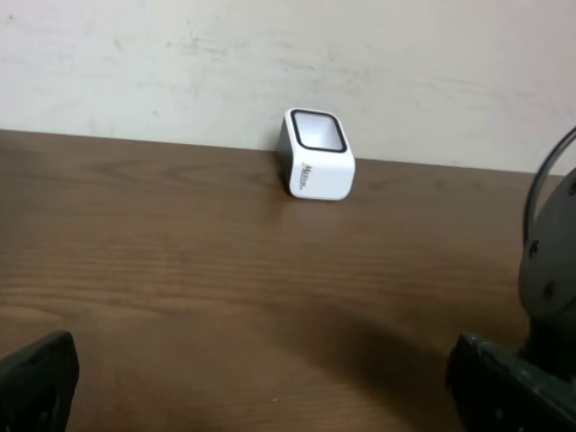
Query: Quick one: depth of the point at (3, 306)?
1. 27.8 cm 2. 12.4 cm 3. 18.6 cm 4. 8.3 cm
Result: 1. 27.8 cm
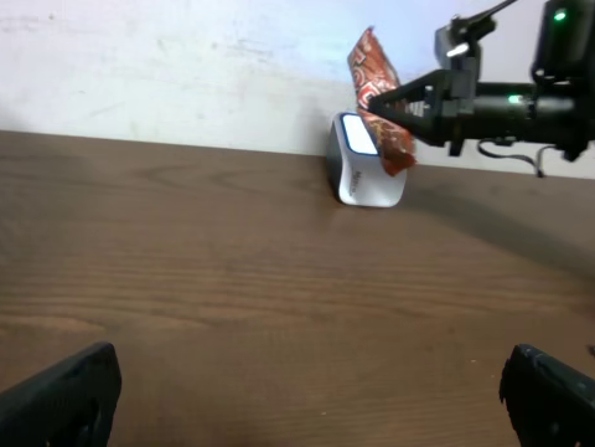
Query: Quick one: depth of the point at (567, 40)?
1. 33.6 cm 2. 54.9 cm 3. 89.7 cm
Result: 1. 33.6 cm
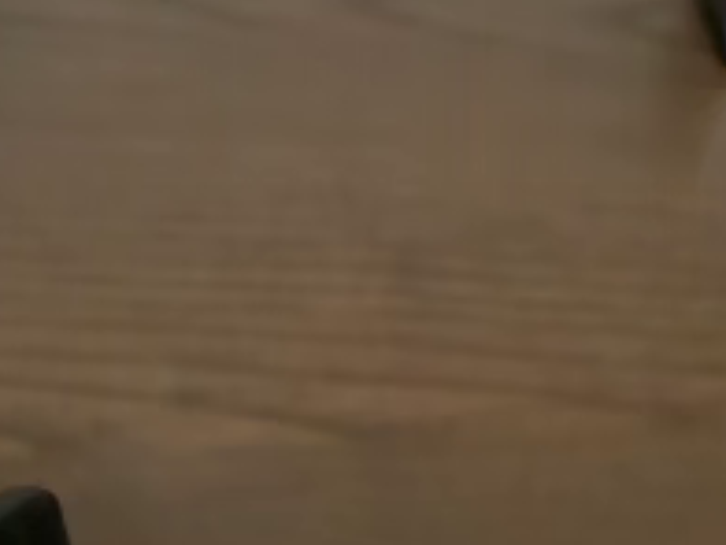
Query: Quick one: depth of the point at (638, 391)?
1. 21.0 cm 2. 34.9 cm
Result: 2. 34.9 cm
